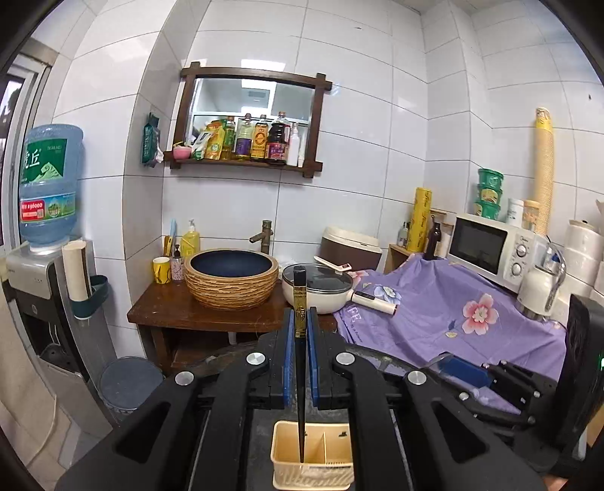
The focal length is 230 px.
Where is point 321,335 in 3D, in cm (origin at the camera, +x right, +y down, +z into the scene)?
(0.9, 3.6, 9.7)

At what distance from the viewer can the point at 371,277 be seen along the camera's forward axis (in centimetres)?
97.8

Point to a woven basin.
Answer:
(231,278)

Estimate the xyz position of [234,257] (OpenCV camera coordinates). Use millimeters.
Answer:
(-313, 16, 1050)

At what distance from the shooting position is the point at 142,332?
2.509 ft

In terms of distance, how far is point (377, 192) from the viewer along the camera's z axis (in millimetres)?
1240

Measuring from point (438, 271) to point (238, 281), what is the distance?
2.857 feet

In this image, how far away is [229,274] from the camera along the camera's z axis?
3.338 ft

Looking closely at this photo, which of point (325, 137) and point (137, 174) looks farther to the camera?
point (325, 137)

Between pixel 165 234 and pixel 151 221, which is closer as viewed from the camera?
pixel 151 221

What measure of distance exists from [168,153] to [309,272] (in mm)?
858

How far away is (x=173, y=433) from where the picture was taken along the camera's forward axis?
0.040 m

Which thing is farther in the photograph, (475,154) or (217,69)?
(475,154)

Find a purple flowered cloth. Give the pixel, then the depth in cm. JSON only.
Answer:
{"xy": [453, 314], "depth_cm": 78.6}

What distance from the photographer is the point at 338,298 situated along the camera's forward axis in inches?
32.82

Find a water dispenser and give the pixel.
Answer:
[42,272]

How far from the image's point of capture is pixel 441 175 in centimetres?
112.0

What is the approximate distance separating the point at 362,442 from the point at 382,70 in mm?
1598

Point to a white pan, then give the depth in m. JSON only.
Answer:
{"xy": [321, 291], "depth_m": 0.812}

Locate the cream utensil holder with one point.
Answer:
(313, 468)

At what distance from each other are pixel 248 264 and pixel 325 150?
69.4cm

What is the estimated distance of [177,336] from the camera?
0.912 m

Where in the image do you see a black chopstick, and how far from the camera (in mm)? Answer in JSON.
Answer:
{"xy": [300, 363], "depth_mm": 115}
